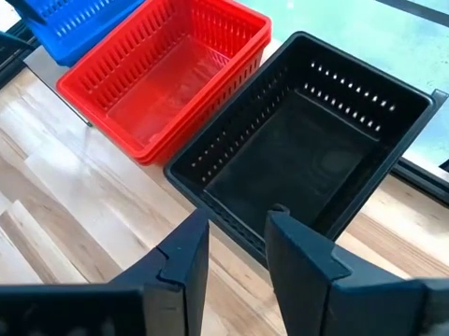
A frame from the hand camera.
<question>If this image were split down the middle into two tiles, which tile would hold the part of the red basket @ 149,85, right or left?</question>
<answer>left</answer>
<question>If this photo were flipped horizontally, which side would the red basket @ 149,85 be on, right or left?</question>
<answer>right</answer>
